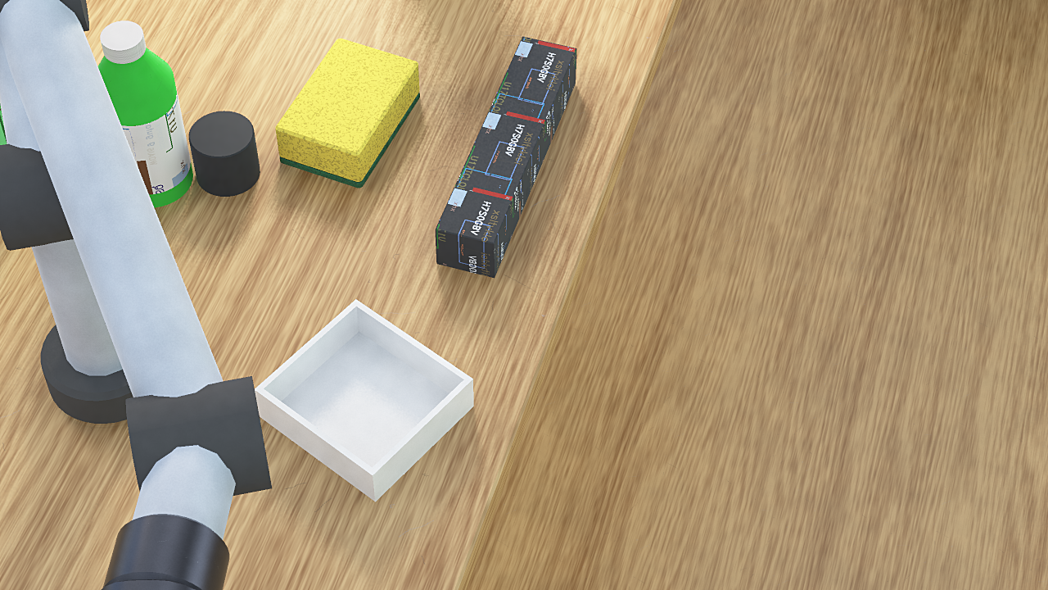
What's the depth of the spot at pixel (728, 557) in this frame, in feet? 6.6 feet.
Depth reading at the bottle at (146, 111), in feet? 4.3 feet.
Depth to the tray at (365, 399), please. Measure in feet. 4.2 feet.
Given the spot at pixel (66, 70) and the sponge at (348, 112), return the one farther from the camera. The sponge at (348, 112).
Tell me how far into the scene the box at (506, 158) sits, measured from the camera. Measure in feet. 4.5 feet.
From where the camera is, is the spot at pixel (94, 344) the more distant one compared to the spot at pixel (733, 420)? No.
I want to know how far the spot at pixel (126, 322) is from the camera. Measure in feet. 3.4 feet.
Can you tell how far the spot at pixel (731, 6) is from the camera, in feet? 8.4 feet.
